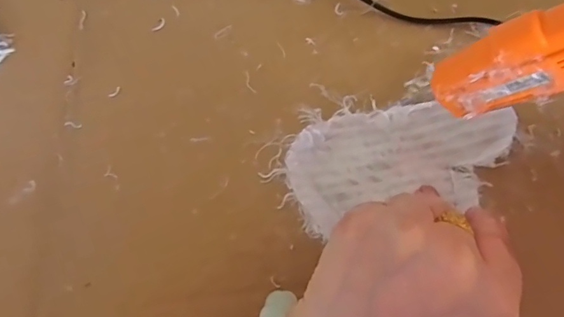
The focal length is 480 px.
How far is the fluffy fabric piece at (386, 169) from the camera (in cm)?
27.4
